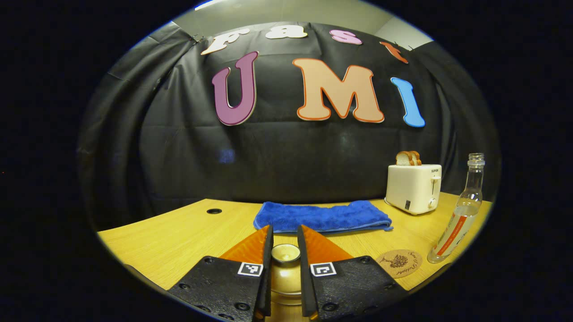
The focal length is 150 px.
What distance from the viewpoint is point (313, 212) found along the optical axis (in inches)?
13.53

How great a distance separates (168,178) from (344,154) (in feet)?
2.432

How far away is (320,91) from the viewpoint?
1.389 ft

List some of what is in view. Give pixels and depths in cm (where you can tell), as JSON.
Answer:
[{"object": "round cork coaster", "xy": [399, 263]}, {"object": "glazed cream ceramic teacup lid", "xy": [286, 273]}, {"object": "pale wooden table", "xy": [179, 232], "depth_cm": 23.3}, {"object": "white toaster", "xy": [413, 187]}, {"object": "folded blue towel", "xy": [322, 216], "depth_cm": 30.7}]

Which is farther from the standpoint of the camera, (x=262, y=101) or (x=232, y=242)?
(x=262, y=101)

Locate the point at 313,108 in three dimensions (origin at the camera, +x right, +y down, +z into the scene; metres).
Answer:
(0.091, -0.211, 0.437)

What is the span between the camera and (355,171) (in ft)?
1.539

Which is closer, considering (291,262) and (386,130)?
(291,262)

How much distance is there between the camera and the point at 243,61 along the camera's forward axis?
364mm

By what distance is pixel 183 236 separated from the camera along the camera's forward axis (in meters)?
0.219

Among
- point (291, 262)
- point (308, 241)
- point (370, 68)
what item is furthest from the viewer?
point (370, 68)

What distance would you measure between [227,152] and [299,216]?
380mm

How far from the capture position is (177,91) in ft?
1.557

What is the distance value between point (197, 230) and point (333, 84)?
65.6cm

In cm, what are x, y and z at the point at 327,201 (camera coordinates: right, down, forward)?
(15.3, 15.8, 50.1)

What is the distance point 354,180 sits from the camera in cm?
47.4

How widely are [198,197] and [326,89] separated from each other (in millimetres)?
719

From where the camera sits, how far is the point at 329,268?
0.200 ft
